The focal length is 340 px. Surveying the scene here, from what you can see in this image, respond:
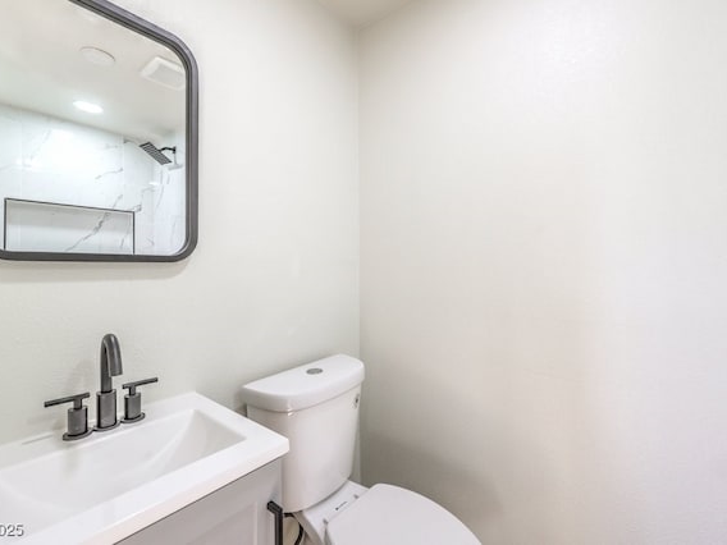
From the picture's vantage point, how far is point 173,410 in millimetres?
909

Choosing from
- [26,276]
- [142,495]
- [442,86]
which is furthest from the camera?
[442,86]

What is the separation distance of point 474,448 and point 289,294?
90cm

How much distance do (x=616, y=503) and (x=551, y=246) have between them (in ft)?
2.60

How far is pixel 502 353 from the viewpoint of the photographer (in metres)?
1.21

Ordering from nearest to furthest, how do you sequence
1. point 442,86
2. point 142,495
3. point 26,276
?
point 142,495
point 26,276
point 442,86

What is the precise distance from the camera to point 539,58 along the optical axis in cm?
112

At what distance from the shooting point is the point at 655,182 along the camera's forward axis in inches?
37.4

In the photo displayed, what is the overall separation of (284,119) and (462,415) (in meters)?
1.31

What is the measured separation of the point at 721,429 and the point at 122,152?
1735mm

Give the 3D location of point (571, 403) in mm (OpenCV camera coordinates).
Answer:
(662, 418, 1083)

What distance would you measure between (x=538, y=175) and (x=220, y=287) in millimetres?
1107

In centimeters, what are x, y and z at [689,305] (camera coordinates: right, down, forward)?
(88, 9, 92)

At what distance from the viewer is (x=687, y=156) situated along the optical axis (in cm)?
91

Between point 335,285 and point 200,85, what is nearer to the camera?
point 200,85

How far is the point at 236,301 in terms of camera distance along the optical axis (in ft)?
3.70

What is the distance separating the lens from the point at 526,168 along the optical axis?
3.77 feet

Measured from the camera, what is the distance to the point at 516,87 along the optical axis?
117 cm

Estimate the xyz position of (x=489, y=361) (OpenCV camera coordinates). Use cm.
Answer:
(46, 32, 123)

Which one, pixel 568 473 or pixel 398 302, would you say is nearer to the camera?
pixel 568 473

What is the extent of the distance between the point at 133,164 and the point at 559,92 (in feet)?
4.25

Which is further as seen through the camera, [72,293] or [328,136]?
[328,136]

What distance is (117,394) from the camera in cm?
88
